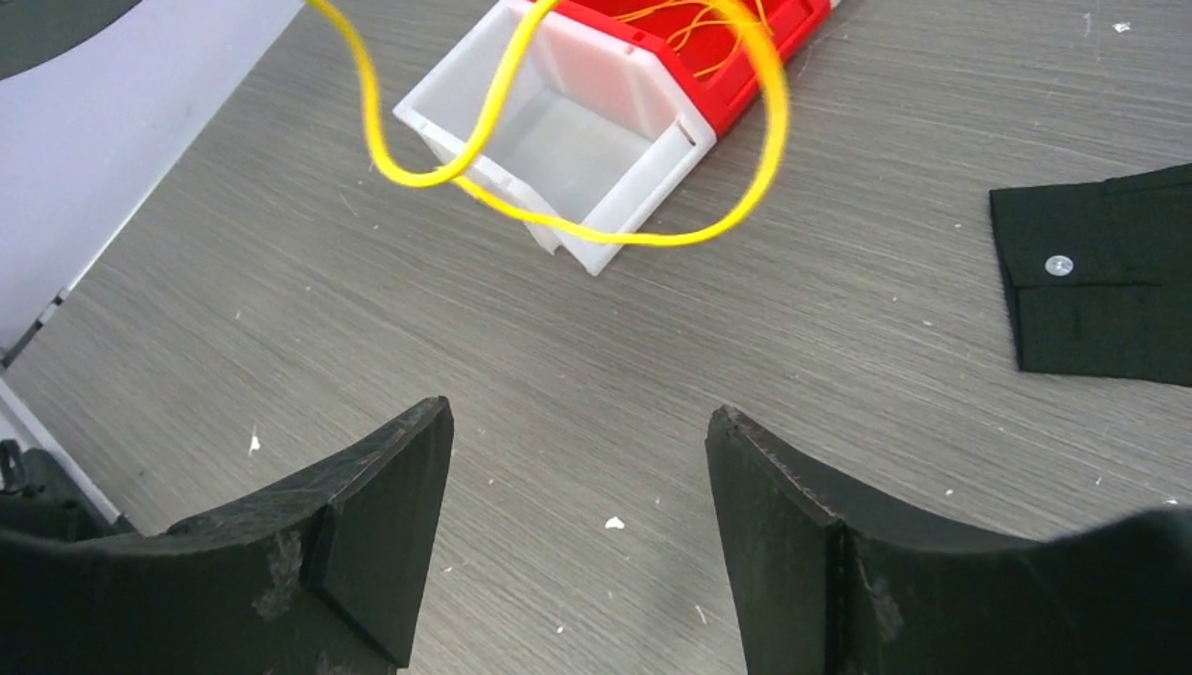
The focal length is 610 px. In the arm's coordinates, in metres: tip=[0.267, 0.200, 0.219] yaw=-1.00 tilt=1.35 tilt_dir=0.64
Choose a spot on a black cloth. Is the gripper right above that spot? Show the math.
Black cloth: pixel (1098, 317)
Going straight down, the gripper lands at: (697, 544)
Offset right in the image ≈ 0.211 m
Offset up in the image ≈ 0.097 m
Image right, in the arm's axes = (cos(yaw), sin(yaw)) = (cos(-1.00), sin(-1.00)) = (0.540, -0.841)
Image up, in the arm's axes = (-sin(yaw), cos(yaw)) = (0.841, 0.540)
Move = offset right · image right + offset up · image up = 0.211 · (0.540, -0.841) + 0.097 · (0.841, 0.540) = (0.196, -0.125) m
Goal = tip + move = (0.267, 0.200) + (0.196, -0.125) = (0.463, 0.075) m
Distance to move = √(0.196² + (-0.125)²) = 0.232 m
Lined up (within 0.02 m)? 0.232 ≥ 0.02, so no
